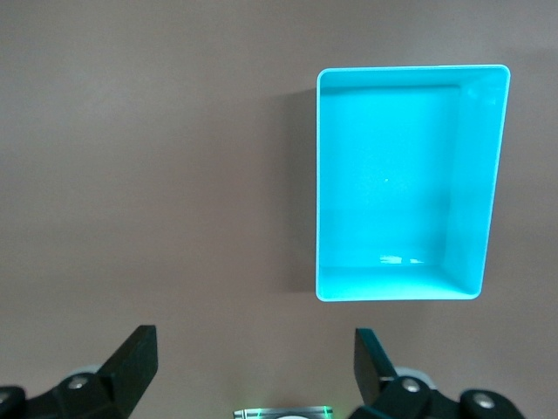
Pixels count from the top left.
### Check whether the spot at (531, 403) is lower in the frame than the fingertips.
yes

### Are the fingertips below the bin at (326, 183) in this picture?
yes

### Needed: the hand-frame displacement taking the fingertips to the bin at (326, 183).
right by 89 millimetres, up by 58 millimetres, forward by 403 millimetres

